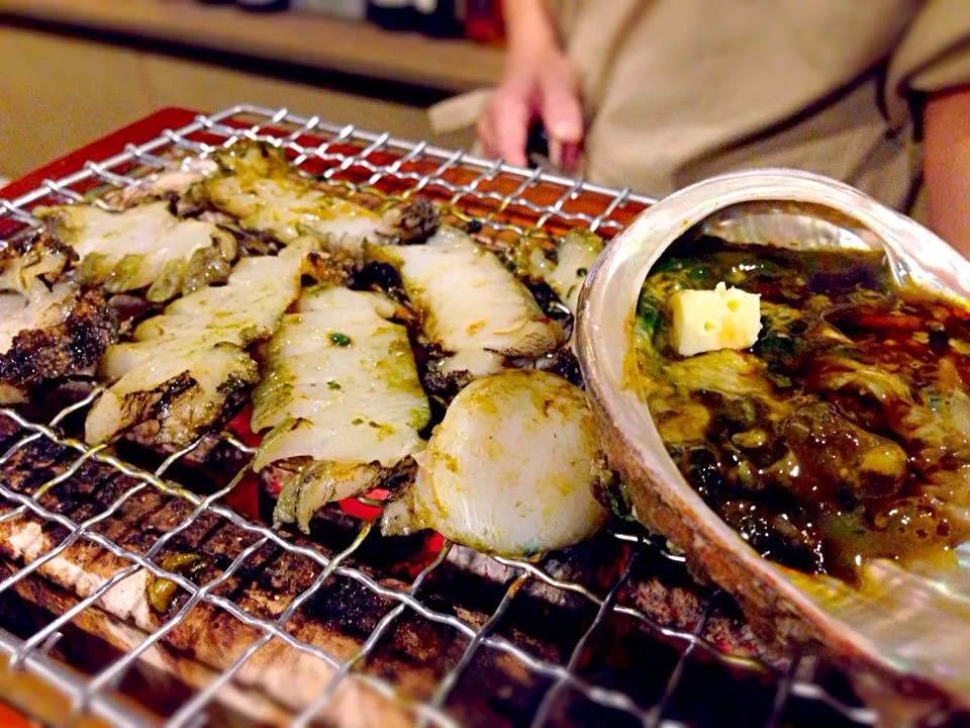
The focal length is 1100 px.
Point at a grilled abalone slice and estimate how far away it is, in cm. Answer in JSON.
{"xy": [335, 399], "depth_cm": 27.4}
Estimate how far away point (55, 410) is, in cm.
29.8
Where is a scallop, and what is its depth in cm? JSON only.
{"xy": [507, 468], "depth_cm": 25.1}
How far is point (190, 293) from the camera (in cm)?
30.5
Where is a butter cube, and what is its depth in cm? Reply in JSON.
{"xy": [714, 320], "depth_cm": 25.5}
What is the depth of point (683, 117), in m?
0.424
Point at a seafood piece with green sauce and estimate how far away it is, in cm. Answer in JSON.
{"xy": [304, 204], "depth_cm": 33.6}
